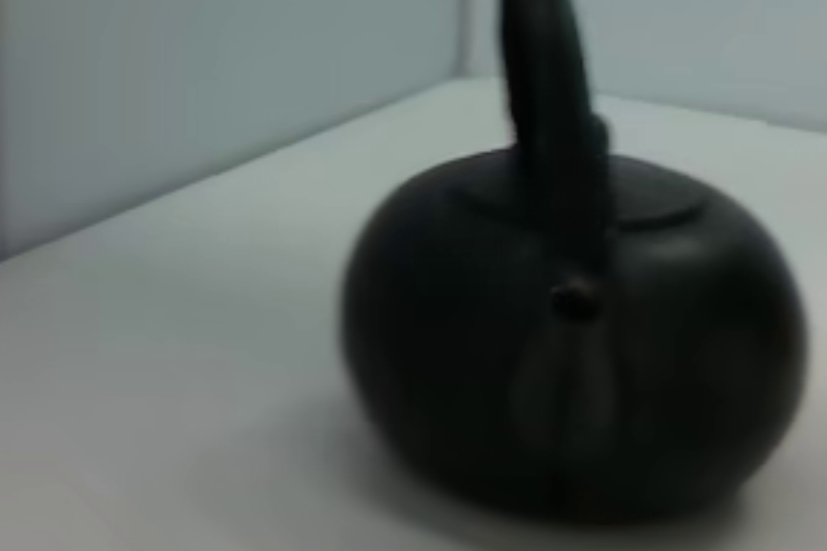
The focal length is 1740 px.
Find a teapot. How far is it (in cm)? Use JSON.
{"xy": [572, 334], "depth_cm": 40.7}
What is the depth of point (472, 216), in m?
0.49
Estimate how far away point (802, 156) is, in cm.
86.0
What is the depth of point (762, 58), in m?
0.92
